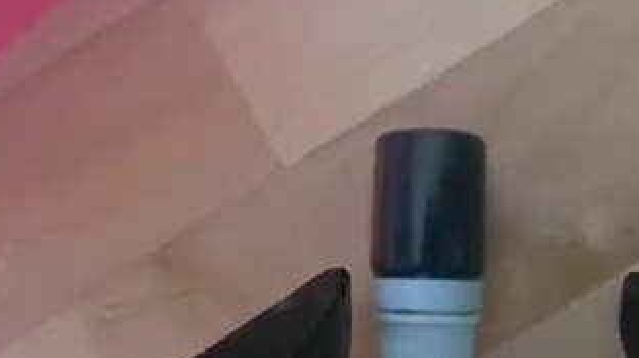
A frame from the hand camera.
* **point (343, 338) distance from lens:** 3.9in.
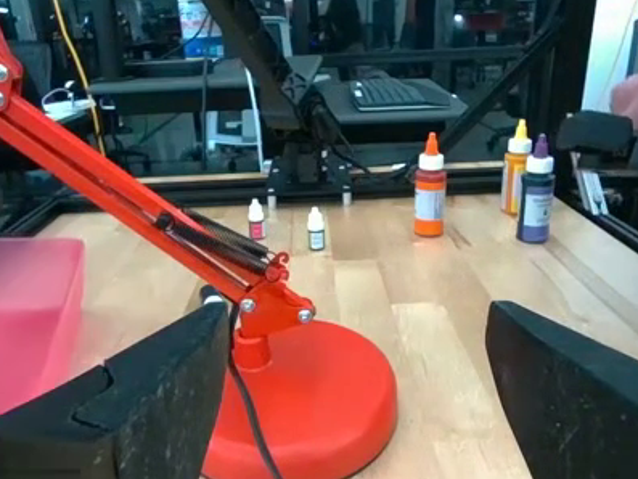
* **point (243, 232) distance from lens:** 26.1in.
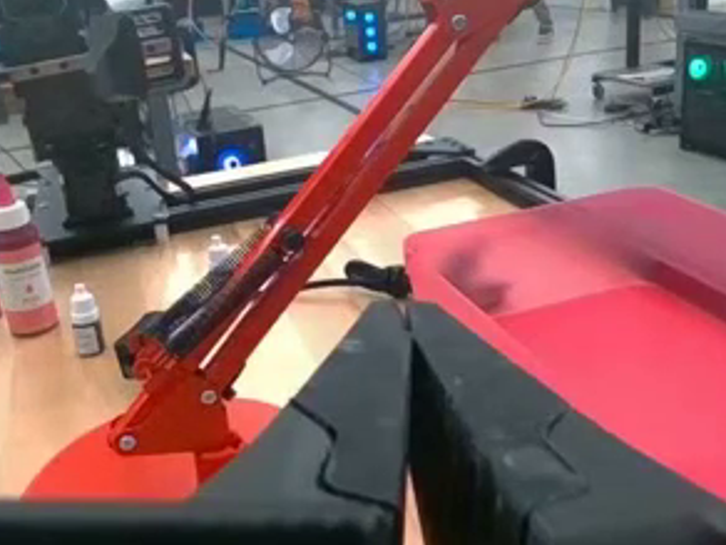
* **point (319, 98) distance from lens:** 157.0in.
